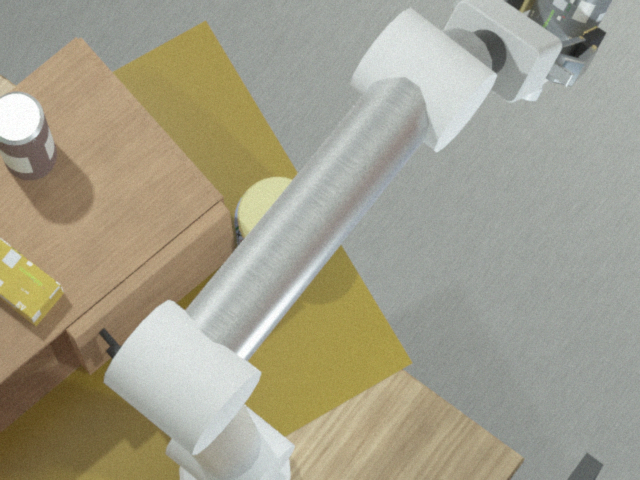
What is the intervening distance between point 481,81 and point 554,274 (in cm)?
155.2

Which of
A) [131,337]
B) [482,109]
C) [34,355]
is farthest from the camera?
[482,109]

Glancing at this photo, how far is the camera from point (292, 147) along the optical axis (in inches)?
153.84

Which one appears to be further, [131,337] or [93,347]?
[93,347]

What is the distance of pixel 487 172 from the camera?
3.897 m

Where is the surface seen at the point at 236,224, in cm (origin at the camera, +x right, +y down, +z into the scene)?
(-8.5, -1.6, 281.9)

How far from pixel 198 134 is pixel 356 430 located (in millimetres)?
358

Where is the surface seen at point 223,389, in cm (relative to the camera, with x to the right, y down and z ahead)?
(-7.6, 11.7, 216.6)

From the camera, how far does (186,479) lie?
110.19 inches

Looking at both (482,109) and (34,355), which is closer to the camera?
(34,355)

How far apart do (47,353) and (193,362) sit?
66.8 centimetres

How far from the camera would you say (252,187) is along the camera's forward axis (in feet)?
9.217

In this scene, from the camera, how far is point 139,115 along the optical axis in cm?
274.5

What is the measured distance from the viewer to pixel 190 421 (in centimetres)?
216.8

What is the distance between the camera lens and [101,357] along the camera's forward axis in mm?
2831

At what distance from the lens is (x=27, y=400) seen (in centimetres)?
284.8

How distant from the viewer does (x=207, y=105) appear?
9.619ft

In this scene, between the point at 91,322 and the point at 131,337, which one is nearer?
the point at 131,337

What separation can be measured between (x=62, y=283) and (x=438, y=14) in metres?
1.370

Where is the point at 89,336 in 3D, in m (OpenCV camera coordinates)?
(-0.227, 0.095, 2.721)

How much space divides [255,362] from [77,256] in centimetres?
25.5

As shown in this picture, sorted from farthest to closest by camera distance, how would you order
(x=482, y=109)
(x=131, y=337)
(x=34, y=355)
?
(x=482, y=109), (x=34, y=355), (x=131, y=337)

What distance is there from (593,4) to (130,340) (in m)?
0.653
